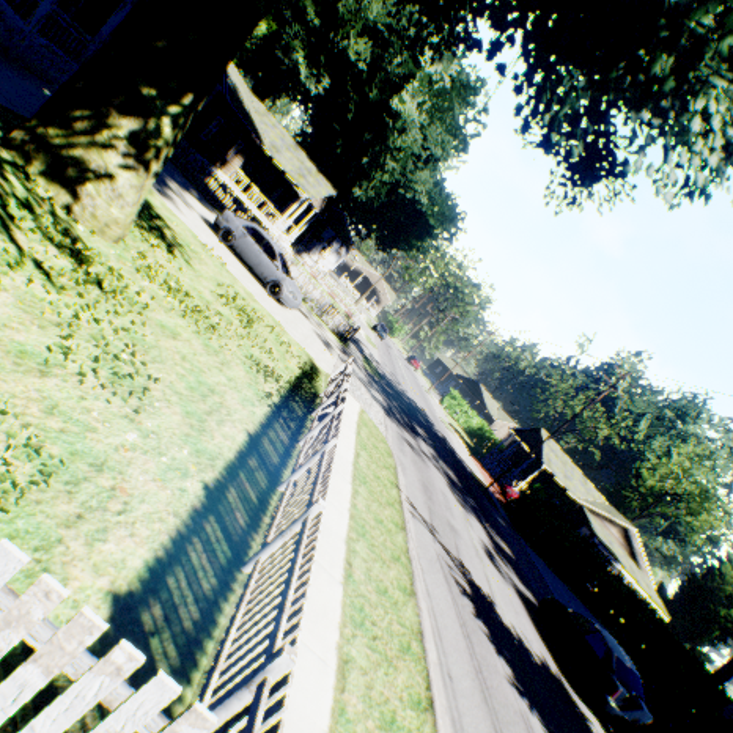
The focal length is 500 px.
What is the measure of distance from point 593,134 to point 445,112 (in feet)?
78.8

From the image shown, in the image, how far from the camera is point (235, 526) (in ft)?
21.1

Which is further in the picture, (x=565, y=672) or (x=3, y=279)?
(x=565, y=672)

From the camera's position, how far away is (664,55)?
9068 millimetres

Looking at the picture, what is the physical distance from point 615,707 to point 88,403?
1588 cm

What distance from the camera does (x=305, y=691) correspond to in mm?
4967

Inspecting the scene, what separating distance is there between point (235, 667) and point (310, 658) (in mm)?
1829

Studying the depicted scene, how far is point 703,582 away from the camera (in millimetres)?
68020

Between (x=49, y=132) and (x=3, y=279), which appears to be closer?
(x=3, y=279)

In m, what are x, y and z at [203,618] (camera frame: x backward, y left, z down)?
(-4.75, 1.62, 2.51)

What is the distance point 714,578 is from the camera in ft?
225

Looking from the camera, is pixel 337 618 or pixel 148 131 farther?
pixel 148 131

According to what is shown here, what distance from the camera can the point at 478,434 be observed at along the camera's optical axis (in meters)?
67.3

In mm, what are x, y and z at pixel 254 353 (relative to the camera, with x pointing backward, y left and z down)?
(-13322, 2992, -292)

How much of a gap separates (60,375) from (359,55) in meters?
44.6

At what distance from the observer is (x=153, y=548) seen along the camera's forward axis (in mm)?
4945

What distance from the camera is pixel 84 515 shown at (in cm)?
456

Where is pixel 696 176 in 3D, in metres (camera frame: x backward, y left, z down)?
(-9.46, -5.88, -3.33)

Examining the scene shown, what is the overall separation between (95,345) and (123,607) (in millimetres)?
4088

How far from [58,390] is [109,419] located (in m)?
0.63

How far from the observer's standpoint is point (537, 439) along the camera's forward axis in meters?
49.3

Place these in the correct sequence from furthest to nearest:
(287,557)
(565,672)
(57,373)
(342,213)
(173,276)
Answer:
(342,213), (565,672), (173,276), (57,373), (287,557)

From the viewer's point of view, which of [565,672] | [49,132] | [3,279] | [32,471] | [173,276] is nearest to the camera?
[32,471]
